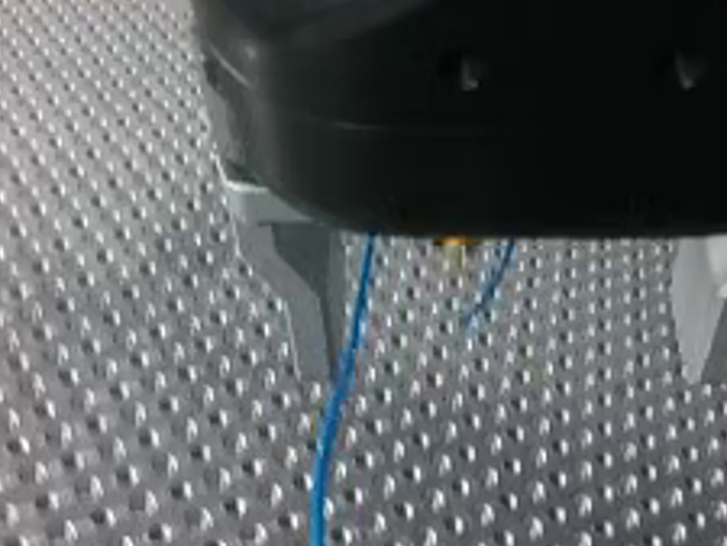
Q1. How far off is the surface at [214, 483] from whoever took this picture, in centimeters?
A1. 37.1 centimeters

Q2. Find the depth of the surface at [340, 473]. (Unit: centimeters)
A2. 38.4 centimeters

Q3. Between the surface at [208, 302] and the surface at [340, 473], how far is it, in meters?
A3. 0.112 meters

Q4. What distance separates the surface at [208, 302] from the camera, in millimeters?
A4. 452 millimeters

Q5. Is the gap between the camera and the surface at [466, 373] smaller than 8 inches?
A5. no

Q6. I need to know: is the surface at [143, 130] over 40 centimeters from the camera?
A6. yes

